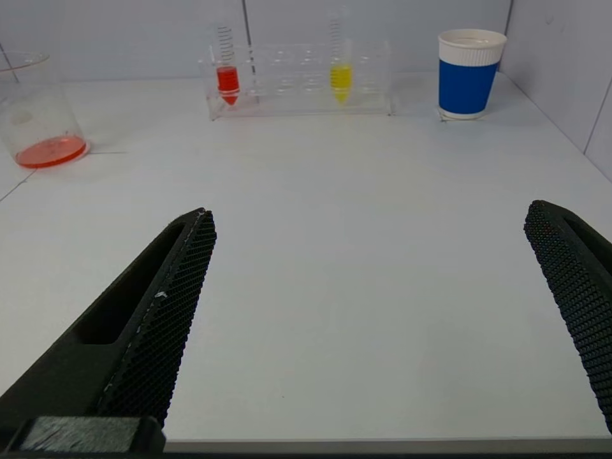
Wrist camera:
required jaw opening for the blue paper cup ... 6.3 centimetres.
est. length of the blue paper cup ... 11.1 centimetres.
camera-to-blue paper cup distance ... 49.9 centimetres.
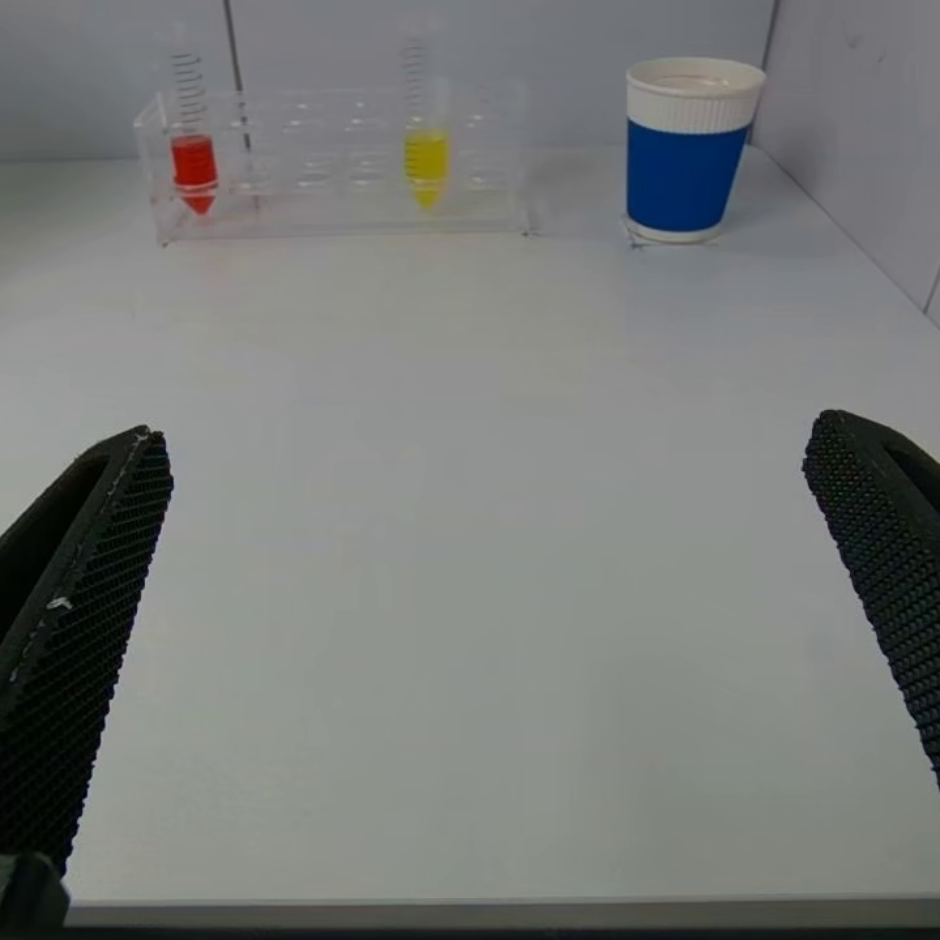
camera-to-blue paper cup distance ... 45.7 centimetres.
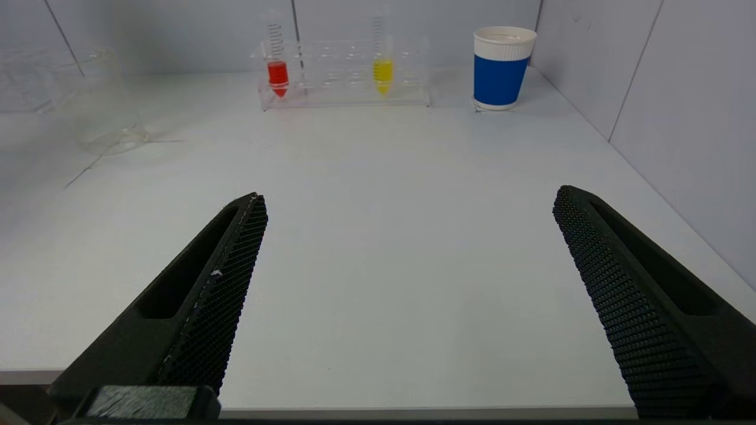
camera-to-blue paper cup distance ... 48.4 centimetres.
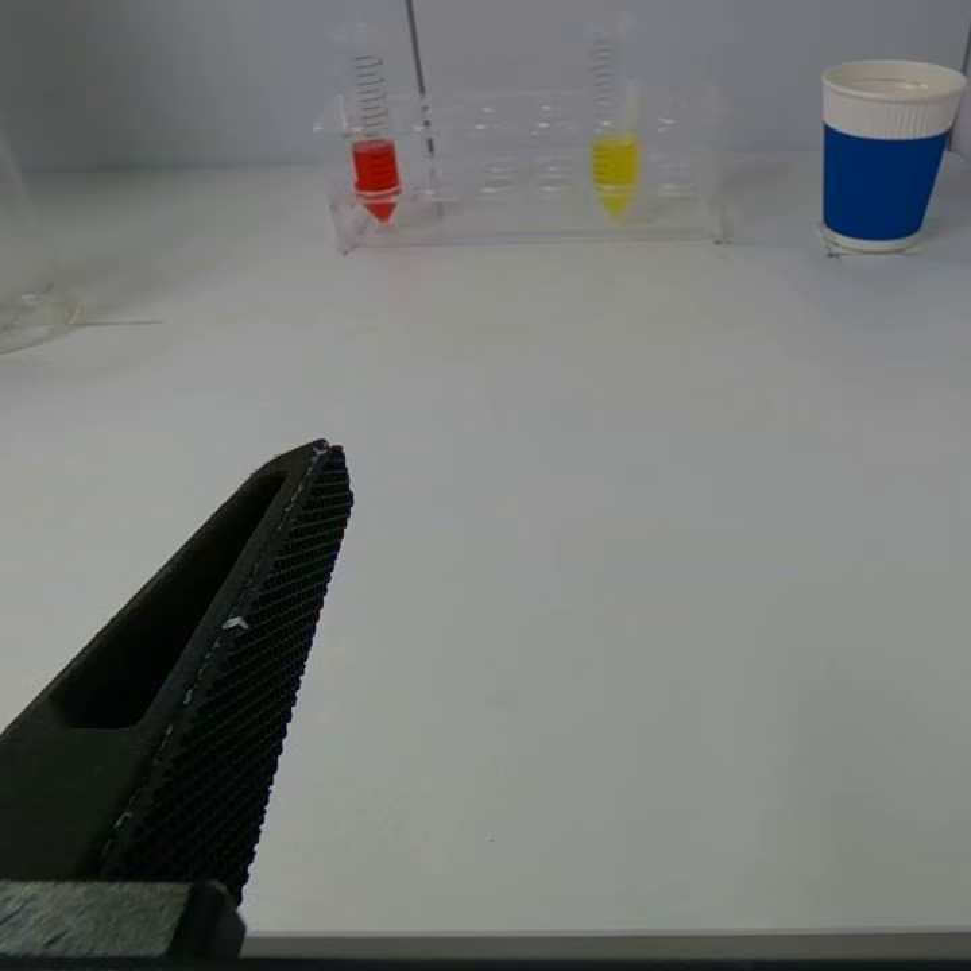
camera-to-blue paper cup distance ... 45.7 centimetres.
